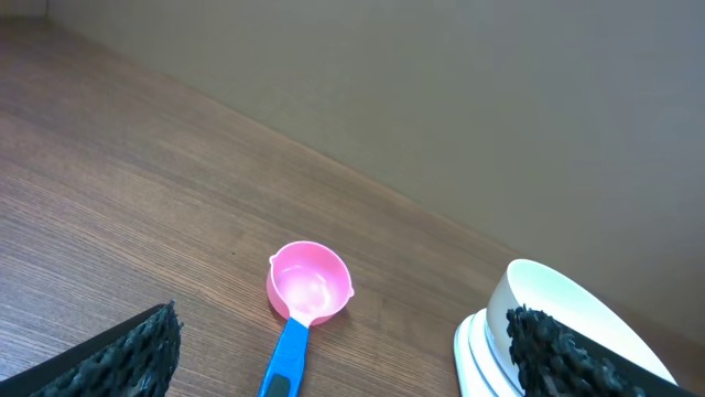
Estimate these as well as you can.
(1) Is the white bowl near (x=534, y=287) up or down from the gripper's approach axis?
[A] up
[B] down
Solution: B
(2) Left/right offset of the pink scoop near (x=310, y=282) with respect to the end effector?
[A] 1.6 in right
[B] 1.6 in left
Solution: B
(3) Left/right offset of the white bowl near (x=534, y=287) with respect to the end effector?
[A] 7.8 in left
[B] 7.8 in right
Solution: B
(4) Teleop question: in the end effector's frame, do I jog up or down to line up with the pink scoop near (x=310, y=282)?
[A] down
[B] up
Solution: A
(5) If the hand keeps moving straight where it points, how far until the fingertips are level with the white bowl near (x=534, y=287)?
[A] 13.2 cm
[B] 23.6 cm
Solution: B
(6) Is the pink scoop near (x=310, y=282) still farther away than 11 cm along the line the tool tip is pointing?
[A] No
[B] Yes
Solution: B
